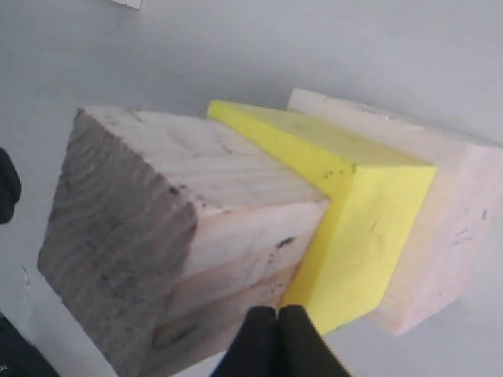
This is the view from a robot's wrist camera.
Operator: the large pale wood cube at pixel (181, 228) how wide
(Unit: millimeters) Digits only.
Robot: 66
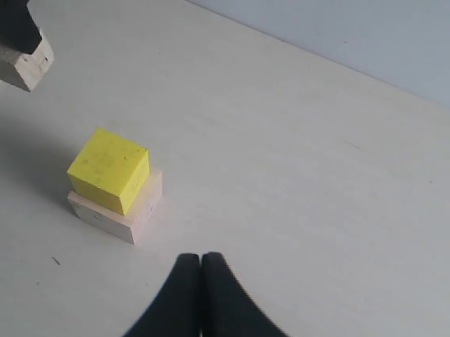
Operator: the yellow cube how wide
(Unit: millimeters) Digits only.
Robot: 77
